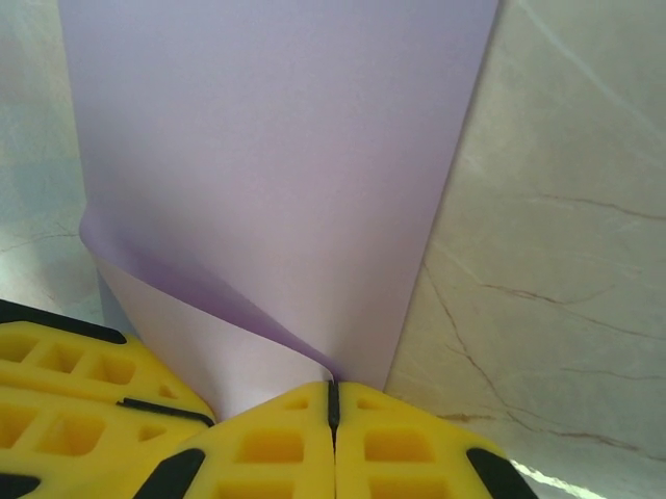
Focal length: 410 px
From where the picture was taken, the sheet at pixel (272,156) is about 82 mm away.
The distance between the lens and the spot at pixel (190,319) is 106 mm.
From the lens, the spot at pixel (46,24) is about 100 mm away.
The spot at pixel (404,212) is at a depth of 73 mm.
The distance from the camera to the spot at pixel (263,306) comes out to 99 mm.
